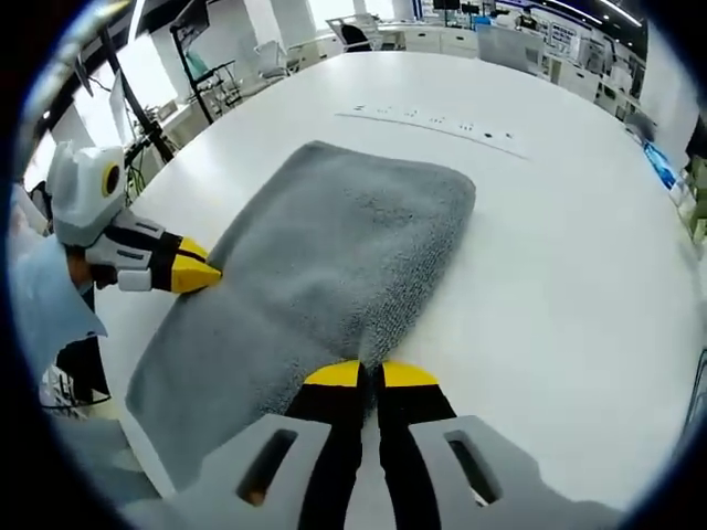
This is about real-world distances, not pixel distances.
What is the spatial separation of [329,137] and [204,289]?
0.779ft

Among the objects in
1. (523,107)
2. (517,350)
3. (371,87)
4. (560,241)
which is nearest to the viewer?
(517,350)

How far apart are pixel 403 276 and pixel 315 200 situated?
101mm

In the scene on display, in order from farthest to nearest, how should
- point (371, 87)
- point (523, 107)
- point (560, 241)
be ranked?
point (371, 87), point (523, 107), point (560, 241)

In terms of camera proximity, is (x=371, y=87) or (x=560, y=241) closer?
(x=560, y=241)

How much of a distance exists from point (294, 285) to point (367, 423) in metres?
0.10

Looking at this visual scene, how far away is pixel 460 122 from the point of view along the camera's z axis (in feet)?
0.85

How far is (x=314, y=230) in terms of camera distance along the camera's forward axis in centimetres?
16.6

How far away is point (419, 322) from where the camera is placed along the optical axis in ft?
0.47

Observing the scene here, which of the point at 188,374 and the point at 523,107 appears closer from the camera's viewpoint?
the point at 188,374

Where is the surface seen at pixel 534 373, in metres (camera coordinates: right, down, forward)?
(0.110, 0.076, 0.107)

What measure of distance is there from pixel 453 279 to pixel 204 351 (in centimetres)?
18.7

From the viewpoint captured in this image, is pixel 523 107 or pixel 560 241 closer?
pixel 560 241

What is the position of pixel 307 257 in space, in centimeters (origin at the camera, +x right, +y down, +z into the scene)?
(-3.9, 0.1, 15.5)

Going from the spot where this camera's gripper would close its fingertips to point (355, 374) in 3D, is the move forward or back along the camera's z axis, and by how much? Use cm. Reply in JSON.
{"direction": "back", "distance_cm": 3.6}

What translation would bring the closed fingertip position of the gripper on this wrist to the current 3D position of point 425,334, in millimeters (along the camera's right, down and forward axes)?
(27, -7, 9)

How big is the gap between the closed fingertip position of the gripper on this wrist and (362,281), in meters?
0.04

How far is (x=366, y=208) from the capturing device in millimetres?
164

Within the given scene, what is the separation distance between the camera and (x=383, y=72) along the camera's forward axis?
17.25 inches

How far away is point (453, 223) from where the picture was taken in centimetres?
14.0

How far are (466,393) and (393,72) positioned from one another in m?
0.62

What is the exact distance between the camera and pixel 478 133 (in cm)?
24.2

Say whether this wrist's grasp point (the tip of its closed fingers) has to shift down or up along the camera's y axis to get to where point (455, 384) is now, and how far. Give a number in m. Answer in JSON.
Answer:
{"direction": "down", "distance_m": 0.022}

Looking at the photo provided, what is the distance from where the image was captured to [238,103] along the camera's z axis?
2.17 metres

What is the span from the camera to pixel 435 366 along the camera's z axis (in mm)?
125

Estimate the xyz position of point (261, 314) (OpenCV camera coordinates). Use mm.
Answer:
(-68, 38, 140)

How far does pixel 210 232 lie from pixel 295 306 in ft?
0.56
